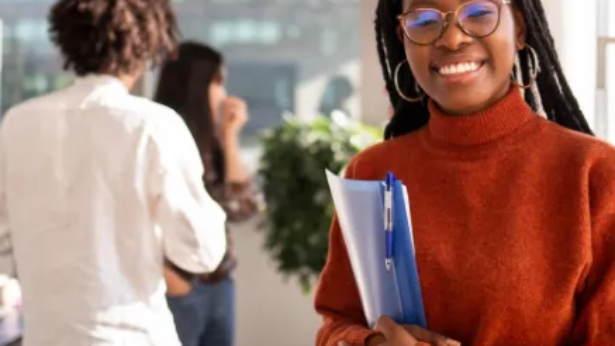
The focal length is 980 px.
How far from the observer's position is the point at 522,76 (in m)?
0.93

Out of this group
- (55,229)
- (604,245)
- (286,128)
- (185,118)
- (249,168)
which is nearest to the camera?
(604,245)

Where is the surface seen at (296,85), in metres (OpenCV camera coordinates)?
(-0.05, -0.41, 4.54)

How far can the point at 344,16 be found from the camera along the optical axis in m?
4.46

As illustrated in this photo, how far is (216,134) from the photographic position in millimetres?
2462

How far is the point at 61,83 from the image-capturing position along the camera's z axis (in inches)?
168

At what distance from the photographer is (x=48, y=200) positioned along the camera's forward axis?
147 cm

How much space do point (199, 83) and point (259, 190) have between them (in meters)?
1.34

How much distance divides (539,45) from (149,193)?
754 millimetres

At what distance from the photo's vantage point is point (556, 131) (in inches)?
34.5

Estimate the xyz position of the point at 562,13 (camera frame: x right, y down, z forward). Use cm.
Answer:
(39, -24, 150)

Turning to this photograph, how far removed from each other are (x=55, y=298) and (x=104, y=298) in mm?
80

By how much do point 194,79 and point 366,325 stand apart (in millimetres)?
1609

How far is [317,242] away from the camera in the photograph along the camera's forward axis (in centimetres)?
331

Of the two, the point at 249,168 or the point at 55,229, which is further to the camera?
the point at 249,168

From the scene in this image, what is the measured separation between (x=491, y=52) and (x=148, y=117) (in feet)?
2.43

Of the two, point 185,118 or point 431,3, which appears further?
point 185,118

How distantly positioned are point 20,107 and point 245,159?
291 cm

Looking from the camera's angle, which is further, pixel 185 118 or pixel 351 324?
pixel 185 118

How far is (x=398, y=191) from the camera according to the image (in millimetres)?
834

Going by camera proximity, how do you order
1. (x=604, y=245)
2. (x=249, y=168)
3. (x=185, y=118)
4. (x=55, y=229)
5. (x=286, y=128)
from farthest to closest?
(x=249, y=168)
(x=286, y=128)
(x=185, y=118)
(x=55, y=229)
(x=604, y=245)

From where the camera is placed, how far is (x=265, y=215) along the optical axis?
146 inches

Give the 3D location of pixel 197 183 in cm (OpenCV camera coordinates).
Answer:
(-17, 2, 153)
